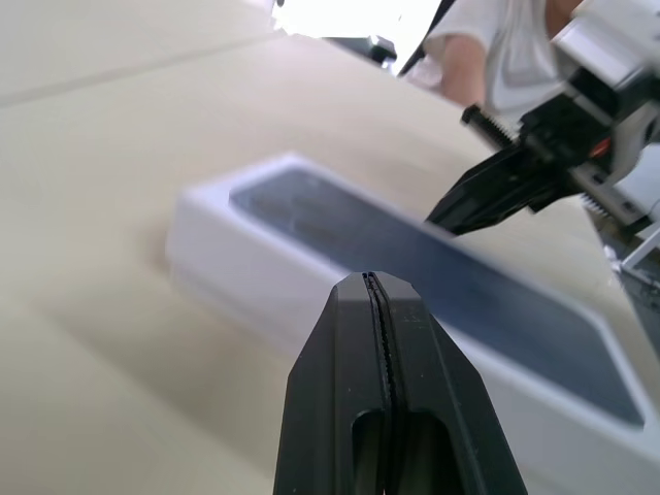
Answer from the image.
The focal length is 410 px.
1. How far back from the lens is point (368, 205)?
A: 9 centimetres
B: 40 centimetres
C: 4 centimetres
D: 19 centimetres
D
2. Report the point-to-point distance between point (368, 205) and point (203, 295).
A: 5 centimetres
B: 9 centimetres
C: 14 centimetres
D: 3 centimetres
B
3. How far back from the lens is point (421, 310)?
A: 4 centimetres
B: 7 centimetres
B
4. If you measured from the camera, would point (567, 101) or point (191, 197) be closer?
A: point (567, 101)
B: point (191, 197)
B
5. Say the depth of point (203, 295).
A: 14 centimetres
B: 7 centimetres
A
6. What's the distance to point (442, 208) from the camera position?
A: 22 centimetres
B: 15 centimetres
A
